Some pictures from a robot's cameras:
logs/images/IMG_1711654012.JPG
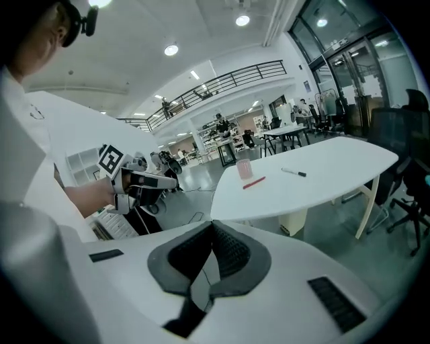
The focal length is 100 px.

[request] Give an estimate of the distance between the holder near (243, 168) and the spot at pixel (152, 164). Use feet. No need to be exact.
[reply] about 11 feet
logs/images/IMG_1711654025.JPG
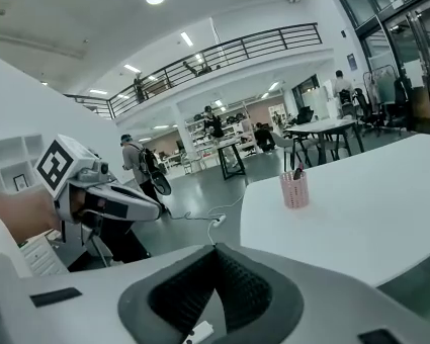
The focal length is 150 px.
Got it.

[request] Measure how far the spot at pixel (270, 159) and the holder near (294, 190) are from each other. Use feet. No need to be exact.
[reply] about 12 feet
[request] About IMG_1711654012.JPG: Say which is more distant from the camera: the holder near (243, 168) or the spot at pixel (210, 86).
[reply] the spot at pixel (210, 86)
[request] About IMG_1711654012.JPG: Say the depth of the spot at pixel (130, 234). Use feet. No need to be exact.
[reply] about 4 feet
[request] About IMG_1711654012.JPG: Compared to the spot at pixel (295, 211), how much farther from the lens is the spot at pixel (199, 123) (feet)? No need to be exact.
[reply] about 16 feet
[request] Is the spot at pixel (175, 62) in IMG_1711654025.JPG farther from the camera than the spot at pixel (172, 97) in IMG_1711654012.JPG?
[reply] no
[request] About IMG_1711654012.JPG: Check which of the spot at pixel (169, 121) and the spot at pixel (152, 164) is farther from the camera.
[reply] the spot at pixel (169, 121)
